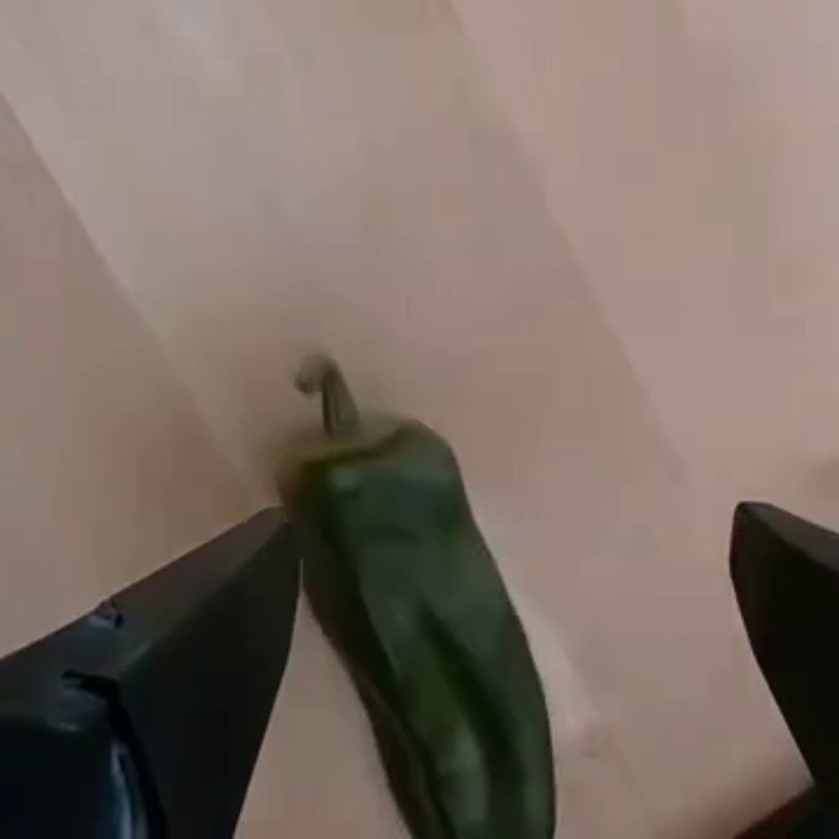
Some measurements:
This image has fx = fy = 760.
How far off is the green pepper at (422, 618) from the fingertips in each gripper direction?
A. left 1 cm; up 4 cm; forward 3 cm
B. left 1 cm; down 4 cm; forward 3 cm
B
